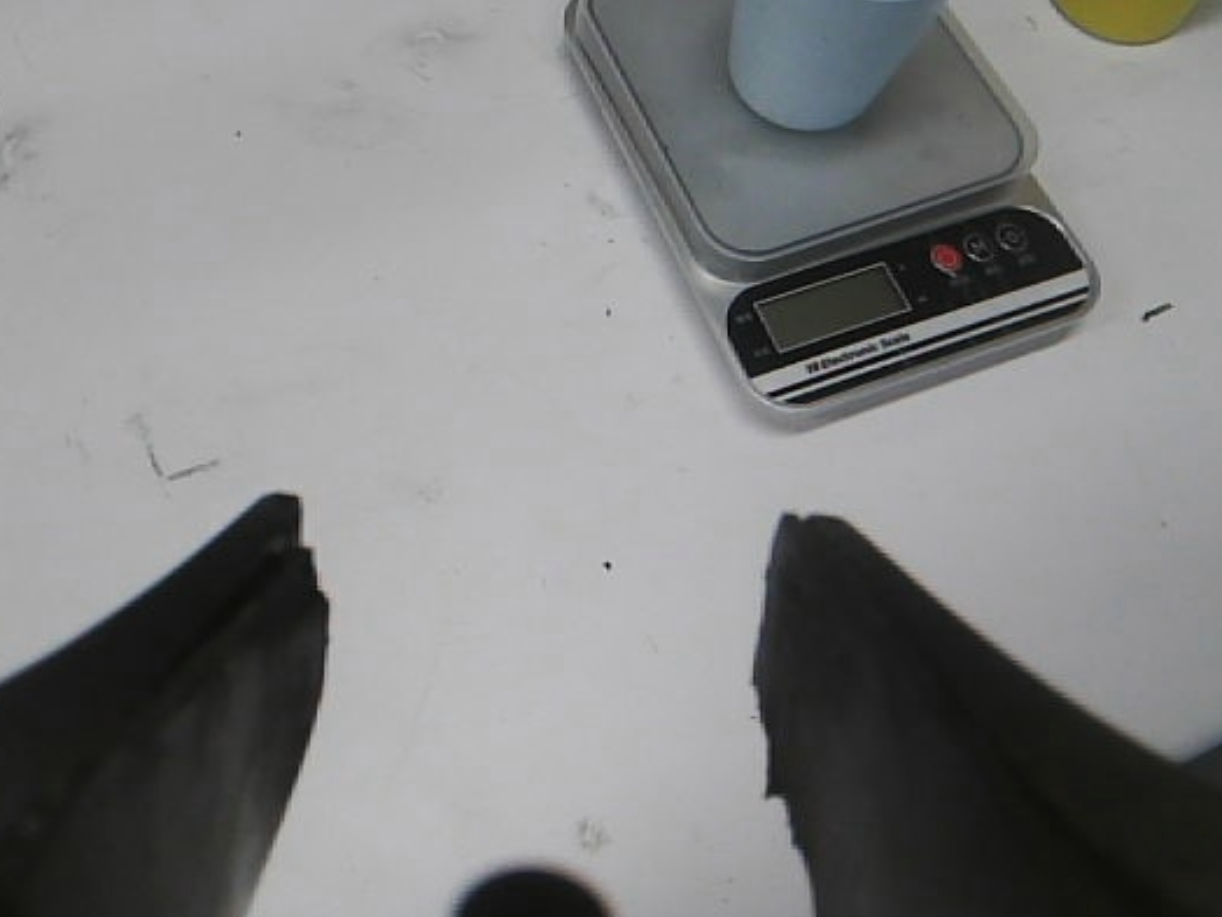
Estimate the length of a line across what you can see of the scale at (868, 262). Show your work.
True size ≈ 14.7 cm
Edge pixels: (666, 236), (991, 72)
Size in pixels = √((991 − 666)² + (236 − 72)²) = 364 px
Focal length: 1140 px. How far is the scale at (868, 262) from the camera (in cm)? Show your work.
Depth = focal length × true size ÷ size in pixels = 1140 × 14.7 ÷ 364 = 46.0 cm
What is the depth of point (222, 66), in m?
0.469
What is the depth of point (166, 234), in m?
0.430
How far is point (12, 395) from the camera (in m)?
0.395
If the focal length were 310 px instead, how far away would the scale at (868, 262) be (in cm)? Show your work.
Depth = focal length × true size ÷ size in pixels = 310 × 14.7 ÷ 364 = 12.5 cm
